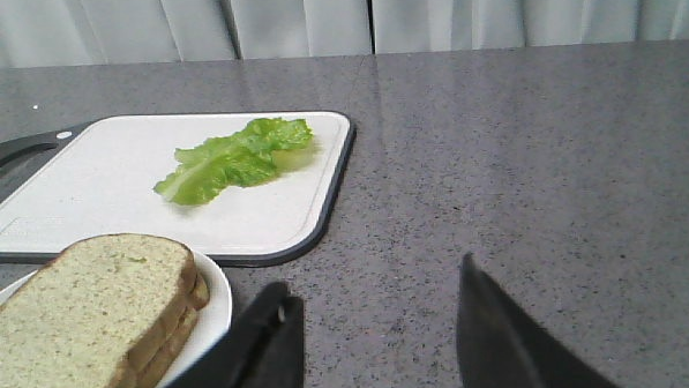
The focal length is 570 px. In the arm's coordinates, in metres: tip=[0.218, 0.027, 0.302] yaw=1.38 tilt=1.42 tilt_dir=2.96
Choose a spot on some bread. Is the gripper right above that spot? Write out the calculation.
Bread: at (98, 323)
Where the gripper would land: below the picture
Gap right in the picture ~ -0.180 m
Gap up in the picture ~ 0.162 m
Picture right, in the arm's axes = (cos(yaw), sin(yaw)) = (cos(1.38), sin(1.38)) = (0.190, 0.982)
Picture up, in the arm's axes = (-sin(yaw), cos(yaw)) = (-0.982, 0.190)
Move = gap right * picture right + gap up * picture up = -0.180 * (0.190, 0.982) + 0.162 * (-0.982, 0.190) = (-0.193, -0.146) m
Goal = tip + move = (0.218, 0.027) + (-0.193, -0.146) = (0.025, -0.119) m
Distance to move = sqrt((-0.193)**2 + (-0.146)**2) = 0.242 m
Lined up (within 0.02 m)? 0.242 >= 0.02, so no
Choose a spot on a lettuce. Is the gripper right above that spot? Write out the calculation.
Lettuce: at (237, 159)
Where the gripper would land: below the picture
Gap right in the picture ~ -0.142 m
Gap up in the picture ~ 0.373 m
Picture right, in the arm's axes = (cos(yaw), sin(yaw)) = (cos(1.38), sin(1.38)) = (0.190, 0.982)
Picture up, in the arm's axes = (-sin(yaw), cos(yaw)) = (-0.982, 0.190)
Move = gap right * picture right + gap up * picture up = -0.142 * (0.190, 0.982) + 0.373 * (-0.982, 0.190) = (-0.393, -0.069) m
Goal = tip + move = (0.218, 0.027) + (-0.393, -0.069) = (-0.175, -0.042) m
Distance to move = sqrt((-0.393)**2 + (-0.069)**2) = 0.399 m
Lined up (within 0.02 m)? 0.399 >= 0.02, so no
